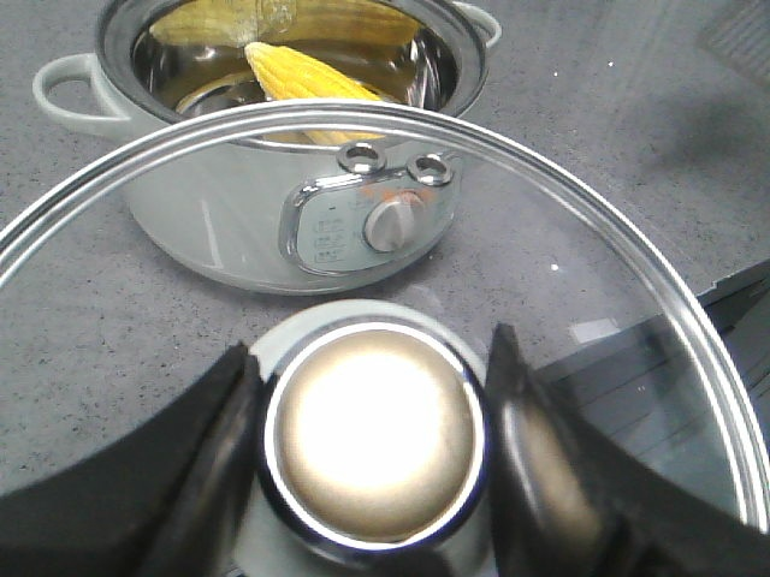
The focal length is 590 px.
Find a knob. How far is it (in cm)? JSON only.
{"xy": [397, 219], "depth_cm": 33.4}
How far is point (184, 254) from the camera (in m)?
0.365
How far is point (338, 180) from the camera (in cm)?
31.2
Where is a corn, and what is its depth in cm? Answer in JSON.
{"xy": [223, 23], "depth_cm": 44.9}
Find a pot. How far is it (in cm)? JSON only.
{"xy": [231, 222], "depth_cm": 33.3}
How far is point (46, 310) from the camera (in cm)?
37.5
